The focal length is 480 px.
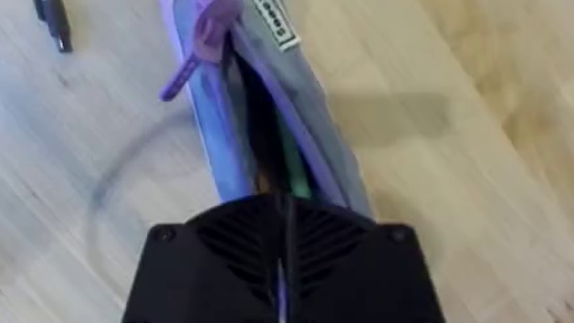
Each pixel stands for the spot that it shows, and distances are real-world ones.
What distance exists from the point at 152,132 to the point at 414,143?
174mm

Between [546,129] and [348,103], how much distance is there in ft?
0.46

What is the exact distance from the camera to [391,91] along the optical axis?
0.32 metres

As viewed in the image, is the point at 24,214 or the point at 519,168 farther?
the point at 519,168

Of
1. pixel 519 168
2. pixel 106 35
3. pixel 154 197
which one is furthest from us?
pixel 519 168

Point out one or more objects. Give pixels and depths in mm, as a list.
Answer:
- bag (247, 78): 223 mm

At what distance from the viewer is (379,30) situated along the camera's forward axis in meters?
0.31

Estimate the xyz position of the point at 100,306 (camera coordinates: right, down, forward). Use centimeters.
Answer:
(-12.7, 9.9, 32.2)

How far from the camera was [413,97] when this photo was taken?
0.32 meters

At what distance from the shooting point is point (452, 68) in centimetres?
31.8

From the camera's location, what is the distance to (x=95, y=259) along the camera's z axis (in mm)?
316

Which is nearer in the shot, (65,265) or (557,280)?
(65,265)

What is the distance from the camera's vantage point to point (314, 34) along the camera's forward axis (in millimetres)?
305

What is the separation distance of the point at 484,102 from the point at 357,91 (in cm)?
8.8

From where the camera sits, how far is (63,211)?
308mm

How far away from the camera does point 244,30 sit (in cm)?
21.8

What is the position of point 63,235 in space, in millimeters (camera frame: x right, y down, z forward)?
(-148, 49, 311)

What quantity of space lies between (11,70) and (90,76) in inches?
1.88
